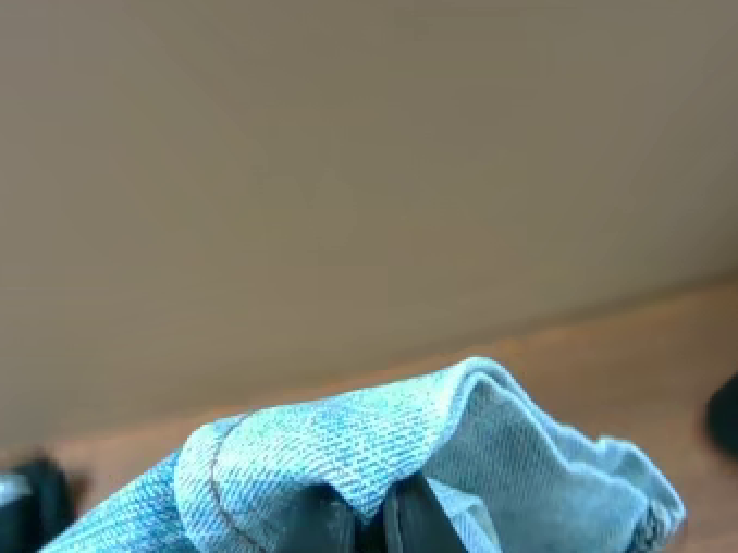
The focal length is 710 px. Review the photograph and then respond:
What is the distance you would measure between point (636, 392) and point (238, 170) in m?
0.412

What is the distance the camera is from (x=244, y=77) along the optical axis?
45.7 centimetres

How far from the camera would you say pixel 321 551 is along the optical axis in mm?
69

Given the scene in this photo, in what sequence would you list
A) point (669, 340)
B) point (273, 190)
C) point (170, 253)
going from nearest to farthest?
point (273, 190) < point (170, 253) < point (669, 340)

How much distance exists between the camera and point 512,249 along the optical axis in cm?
61.9

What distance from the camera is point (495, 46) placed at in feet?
1.516

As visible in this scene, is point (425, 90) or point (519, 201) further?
point (519, 201)

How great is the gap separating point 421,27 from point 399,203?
0.155 meters

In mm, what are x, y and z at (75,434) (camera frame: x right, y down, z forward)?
(-312, 167, 764)

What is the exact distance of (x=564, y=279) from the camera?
0.660m

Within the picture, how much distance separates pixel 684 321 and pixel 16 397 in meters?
0.658

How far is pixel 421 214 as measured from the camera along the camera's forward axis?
0.572 metres

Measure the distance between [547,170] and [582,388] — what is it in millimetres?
231

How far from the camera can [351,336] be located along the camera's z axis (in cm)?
68.7

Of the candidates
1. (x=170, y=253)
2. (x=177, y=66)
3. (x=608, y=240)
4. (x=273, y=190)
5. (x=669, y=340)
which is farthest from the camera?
(x=669, y=340)

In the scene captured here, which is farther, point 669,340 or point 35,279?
point 669,340

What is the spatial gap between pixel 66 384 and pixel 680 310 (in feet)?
1.992

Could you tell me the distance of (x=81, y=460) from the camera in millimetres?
767

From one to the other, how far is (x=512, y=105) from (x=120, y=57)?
0.267m

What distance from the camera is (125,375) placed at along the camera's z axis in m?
0.692

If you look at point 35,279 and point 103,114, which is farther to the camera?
point 35,279

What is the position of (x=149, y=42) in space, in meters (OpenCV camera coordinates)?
(-0.136, -0.145, 0.430)

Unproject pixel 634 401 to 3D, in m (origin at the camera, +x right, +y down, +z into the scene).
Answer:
(0.243, 0.114, 0.646)
